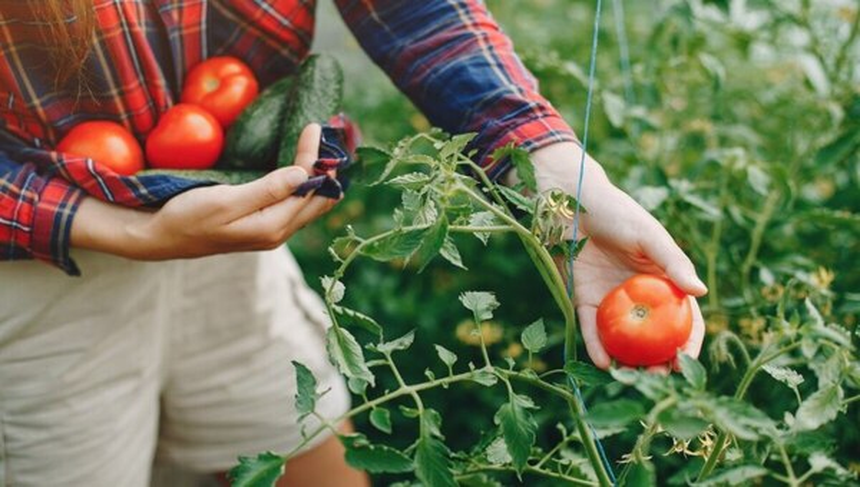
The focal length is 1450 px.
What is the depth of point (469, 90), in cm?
123.3
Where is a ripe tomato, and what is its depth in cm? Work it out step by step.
Position in the image: (644, 321)
Edge pixels: (602, 343), (687, 297)
Apparent size = √((687 - 602)² + (343 - 297)²) = 97 px
Actual size ≈ 6.9 cm
Depth = focal length × actual size / apparent size = 1450 × 6.9 / 97 = 103.1 cm
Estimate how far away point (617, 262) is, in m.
1.129
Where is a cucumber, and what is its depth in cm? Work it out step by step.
Position in the image: (310, 100)
Edge pixels: (278, 165), (333, 58)
Apparent size = √((333 - 278)² + (165 - 58)²) = 120 px
Actual size ≈ 10.6 cm
Depth = focal length × actual size / apparent size = 1450 × 10.6 / 120 = 128.1 cm
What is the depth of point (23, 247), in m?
1.194
